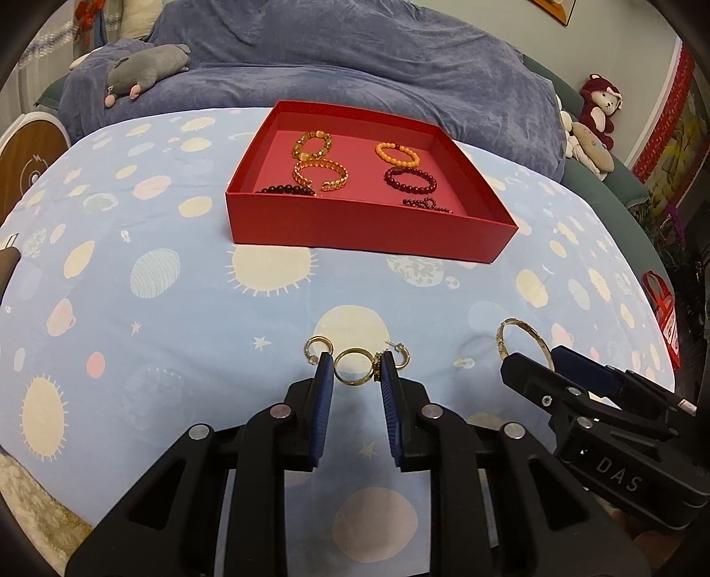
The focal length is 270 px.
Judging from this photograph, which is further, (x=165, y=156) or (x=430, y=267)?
(x=165, y=156)

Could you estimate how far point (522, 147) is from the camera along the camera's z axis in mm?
873

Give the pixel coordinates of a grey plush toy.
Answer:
(145,67)

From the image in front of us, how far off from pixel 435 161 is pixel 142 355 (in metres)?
0.416

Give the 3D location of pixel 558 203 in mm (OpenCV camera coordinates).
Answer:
(424, -178, 434)

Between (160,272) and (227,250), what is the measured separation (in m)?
0.058

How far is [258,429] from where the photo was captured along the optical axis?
0.064 meters

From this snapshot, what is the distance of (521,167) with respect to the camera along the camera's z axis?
49.1 centimetres

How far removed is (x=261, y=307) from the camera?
17.4cm

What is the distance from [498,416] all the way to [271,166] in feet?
1.052

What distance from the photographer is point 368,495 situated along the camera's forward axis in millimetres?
118

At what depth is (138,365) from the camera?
128 millimetres

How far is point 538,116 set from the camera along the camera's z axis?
92.2cm

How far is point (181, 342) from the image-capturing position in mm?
146

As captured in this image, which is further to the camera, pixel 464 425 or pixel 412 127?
pixel 412 127

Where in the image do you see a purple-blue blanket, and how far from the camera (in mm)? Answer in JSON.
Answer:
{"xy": [355, 67], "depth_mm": 901}

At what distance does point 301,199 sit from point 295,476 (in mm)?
169

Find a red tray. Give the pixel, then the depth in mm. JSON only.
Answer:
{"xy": [368, 222], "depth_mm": 196}

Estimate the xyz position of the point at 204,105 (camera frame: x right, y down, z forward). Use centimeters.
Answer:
(-49.3, -59.8, 64.1)

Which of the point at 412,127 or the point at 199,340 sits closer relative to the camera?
the point at 199,340

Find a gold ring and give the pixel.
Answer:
(353, 367)
